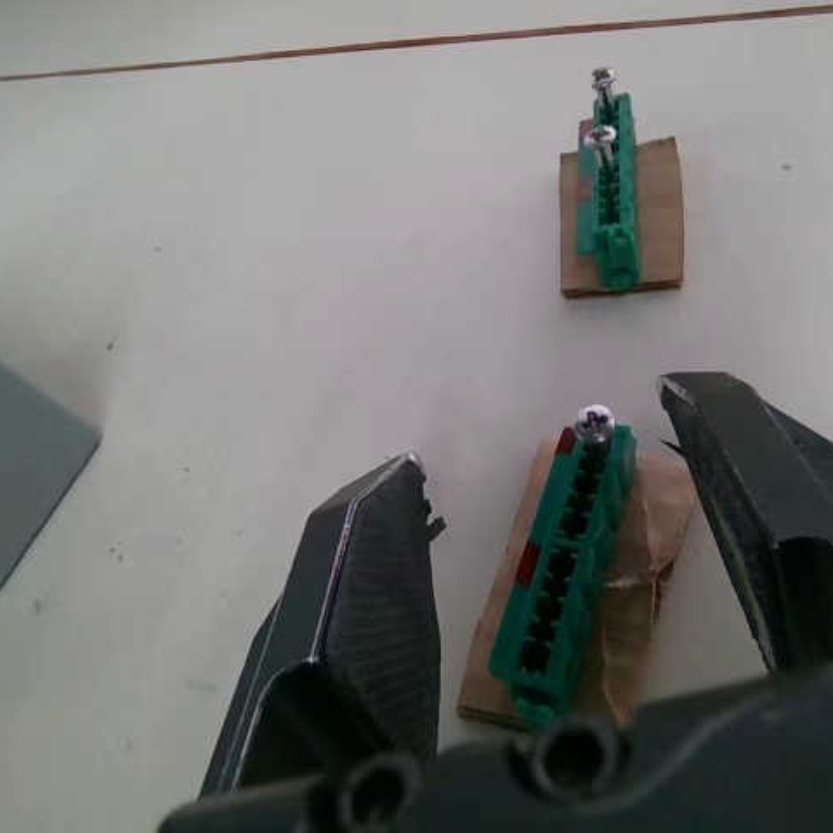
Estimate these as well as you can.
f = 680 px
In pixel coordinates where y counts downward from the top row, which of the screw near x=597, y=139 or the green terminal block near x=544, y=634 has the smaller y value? the screw
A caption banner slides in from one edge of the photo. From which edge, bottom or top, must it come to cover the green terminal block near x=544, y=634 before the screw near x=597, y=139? bottom
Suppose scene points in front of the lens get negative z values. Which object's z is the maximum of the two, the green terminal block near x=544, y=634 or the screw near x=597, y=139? the green terminal block
